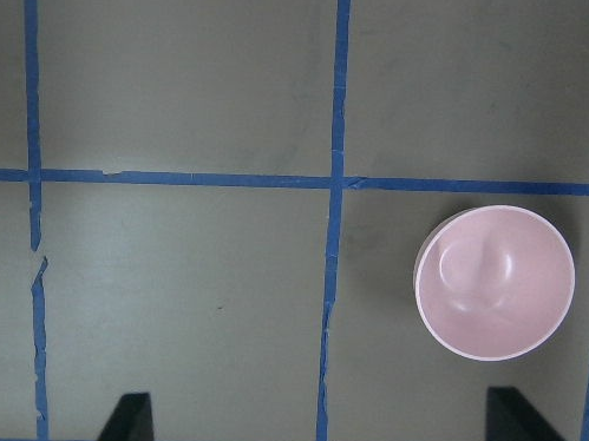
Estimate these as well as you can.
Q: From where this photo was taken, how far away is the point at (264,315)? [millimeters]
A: 465 millimeters
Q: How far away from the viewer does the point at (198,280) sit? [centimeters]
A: 45.6 centimeters
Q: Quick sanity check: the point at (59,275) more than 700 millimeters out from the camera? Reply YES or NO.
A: NO
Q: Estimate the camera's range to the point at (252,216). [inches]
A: 17.7 inches
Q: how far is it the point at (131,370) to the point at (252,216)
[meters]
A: 0.170 meters
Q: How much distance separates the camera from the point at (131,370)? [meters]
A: 0.467 meters
